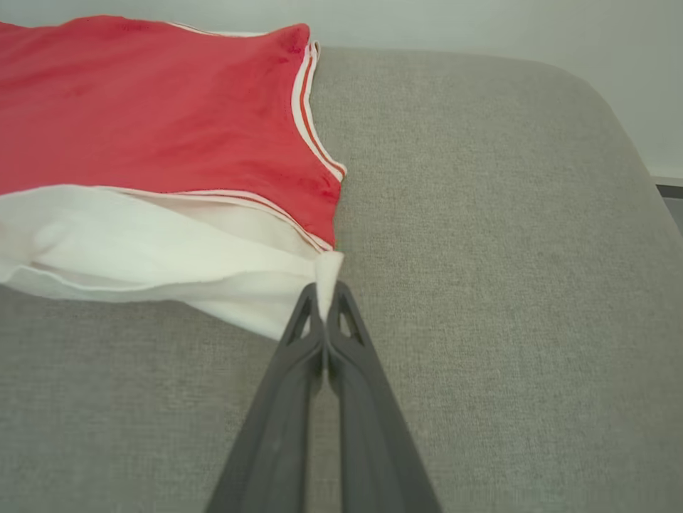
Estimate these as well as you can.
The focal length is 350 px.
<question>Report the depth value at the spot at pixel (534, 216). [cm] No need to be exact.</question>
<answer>25</answer>
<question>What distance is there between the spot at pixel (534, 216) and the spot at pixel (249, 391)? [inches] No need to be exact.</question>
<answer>9</answer>
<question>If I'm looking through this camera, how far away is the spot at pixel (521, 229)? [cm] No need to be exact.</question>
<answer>24</answer>
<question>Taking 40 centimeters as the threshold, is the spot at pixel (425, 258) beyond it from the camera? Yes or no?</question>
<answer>no</answer>
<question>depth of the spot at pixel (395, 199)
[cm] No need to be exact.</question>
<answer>24</answer>
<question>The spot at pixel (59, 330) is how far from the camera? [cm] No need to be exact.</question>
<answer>18</answer>
